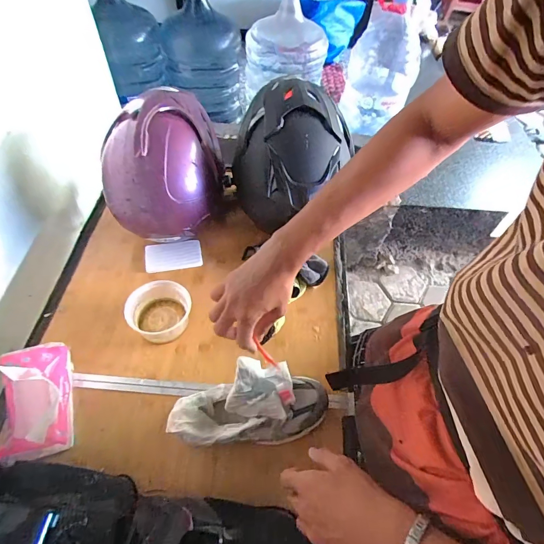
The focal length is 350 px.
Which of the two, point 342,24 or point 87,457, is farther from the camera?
point 342,24

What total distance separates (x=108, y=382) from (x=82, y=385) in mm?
43

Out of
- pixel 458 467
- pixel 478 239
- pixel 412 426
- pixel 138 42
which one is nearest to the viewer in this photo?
pixel 458 467

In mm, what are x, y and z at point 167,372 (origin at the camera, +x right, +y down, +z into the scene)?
(-187, 180, 623)

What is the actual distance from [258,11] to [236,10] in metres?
0.119

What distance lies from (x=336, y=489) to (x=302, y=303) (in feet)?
1.245

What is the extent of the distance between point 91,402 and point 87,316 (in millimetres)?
175

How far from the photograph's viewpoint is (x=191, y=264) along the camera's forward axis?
2.526 ft

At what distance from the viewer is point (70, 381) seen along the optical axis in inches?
23.61

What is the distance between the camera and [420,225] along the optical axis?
154.2cm

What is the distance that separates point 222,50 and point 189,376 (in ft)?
3.529

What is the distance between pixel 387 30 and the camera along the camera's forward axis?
1119mm

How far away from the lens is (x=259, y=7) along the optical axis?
4.862 ft

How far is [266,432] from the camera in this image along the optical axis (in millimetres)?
523

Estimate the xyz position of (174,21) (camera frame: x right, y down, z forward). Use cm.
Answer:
(-31.1, -80.2, 111.2)

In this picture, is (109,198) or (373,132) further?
(373,132)

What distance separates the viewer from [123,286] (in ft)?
2.404

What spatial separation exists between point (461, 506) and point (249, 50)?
4.100 ft

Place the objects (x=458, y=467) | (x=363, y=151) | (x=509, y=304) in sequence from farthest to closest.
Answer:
1. (x=363, y=151)
2. (x=458, y=467)
3. (x=509, y=304)

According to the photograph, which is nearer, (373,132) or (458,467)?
(458,467)

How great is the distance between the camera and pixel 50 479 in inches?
19.80

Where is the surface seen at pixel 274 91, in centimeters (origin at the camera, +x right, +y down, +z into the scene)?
(0.5, -33.6, 64.9)

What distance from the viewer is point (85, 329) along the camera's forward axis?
2.187 ft
